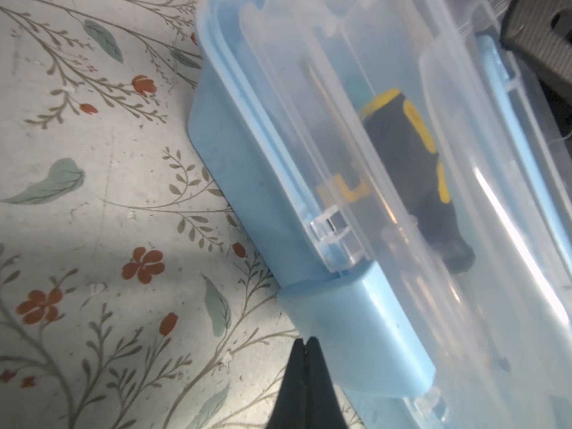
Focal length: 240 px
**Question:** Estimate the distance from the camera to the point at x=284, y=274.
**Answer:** 13.9 cm

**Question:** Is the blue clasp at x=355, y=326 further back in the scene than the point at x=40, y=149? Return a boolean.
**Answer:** False

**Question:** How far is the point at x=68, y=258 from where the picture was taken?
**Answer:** 11.1 cm

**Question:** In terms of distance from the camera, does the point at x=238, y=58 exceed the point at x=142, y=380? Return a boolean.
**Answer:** False

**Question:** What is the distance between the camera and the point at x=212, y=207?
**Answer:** 14.7 cm

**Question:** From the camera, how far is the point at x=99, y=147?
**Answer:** 12.6 cm

